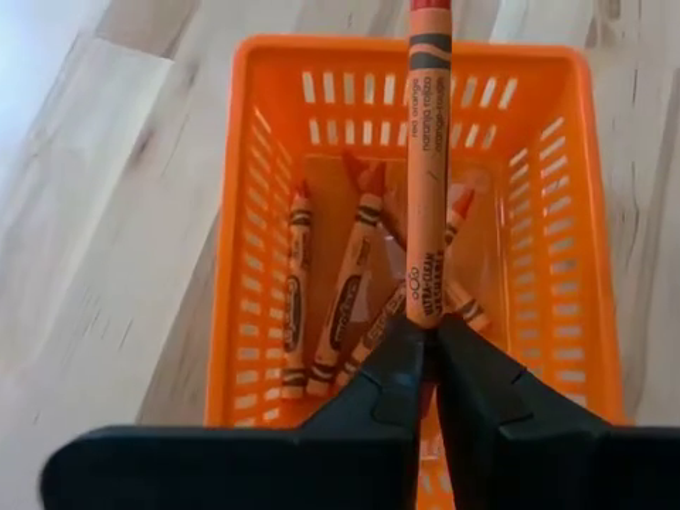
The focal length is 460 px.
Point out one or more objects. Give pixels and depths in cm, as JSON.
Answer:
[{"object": "orange basket", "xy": [264, 225], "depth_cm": 15.6}]

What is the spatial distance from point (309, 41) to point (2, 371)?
0.167 metres

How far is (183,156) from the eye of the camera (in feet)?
0.660

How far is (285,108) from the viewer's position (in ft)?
0.542

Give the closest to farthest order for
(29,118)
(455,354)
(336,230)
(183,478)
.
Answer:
(183,478), (455,354), (336,230), (29,118)

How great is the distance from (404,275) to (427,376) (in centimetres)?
9.2

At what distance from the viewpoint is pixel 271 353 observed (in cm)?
16.0

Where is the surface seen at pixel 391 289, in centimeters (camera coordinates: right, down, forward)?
(2.1, 1.4, 17.9)

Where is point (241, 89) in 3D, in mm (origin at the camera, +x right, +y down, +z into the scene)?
(-29, -50, 142)

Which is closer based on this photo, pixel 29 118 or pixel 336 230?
pixel 336 230

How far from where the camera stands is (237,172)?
137mm

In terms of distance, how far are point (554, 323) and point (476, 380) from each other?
3.73 inches

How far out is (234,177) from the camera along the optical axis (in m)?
0.136

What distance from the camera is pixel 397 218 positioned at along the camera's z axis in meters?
0.184

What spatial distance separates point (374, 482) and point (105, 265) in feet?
0.607

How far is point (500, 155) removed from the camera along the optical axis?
184mm

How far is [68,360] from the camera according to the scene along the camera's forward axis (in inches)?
7.30
